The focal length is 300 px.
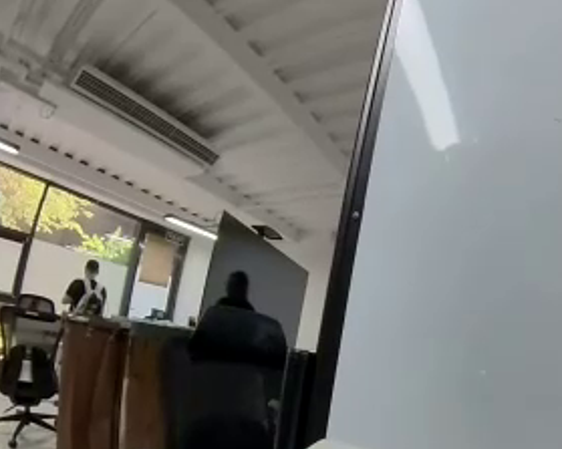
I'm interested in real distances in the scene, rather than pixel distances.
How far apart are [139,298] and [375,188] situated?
4973mm

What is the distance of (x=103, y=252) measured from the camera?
458.4 cm

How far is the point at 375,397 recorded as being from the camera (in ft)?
0.579

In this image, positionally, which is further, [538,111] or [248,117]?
[248,117]

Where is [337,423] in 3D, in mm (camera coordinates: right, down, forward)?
(35, 142, 185)

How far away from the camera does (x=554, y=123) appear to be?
0.579ft

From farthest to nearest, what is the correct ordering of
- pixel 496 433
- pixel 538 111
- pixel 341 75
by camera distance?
pixel 341 75 > pixel 538 111 > pixel 496 433

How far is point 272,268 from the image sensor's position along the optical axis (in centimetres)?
199.8

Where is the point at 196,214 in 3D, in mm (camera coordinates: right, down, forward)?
(-1386, -187, 5246)

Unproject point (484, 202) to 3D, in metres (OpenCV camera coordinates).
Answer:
(0.140, -0.023, 0.187)

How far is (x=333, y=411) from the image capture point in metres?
0.191

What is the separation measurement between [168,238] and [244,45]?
340.3cm

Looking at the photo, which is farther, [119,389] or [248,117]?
[248,117]

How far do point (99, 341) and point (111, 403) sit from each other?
340 millimetres

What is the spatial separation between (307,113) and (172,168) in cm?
156.5

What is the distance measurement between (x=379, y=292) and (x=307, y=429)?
12.0cm

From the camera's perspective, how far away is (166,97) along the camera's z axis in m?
2.883

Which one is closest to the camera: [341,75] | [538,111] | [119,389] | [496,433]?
[496,433]

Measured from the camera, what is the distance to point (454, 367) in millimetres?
153

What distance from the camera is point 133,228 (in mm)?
4932

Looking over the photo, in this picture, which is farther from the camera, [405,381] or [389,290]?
[389,290]

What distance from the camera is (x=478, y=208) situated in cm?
18.8
